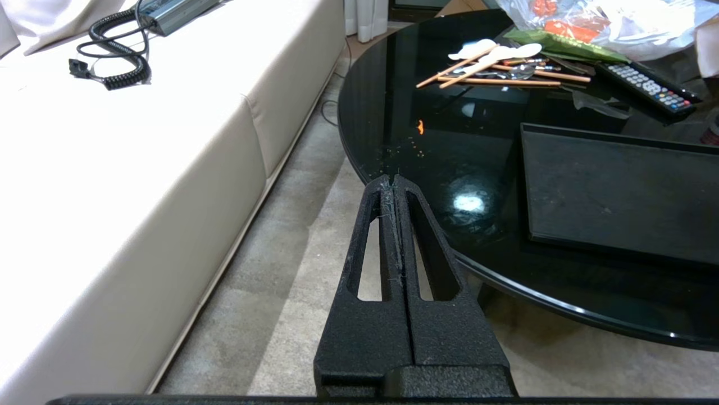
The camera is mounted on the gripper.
(1) Under 19 centimetres from the camera, point (700, 316)?
Solution: no
(2) What is the depth value of point (572, 22) in centimeters? Number only.
Solution: 83.1
(3) how far apart point (158, 215) and point (501, 93)
In centimeters, please. Number only.
Solution: 65.3
(4) Compared with point (344, 44), is point (501, 93) closer to the camera?
Solution: yes
(5) For this photo, is point (162, 237) or point (370, 42) closer to the camera?
Solution: point (162, 237)
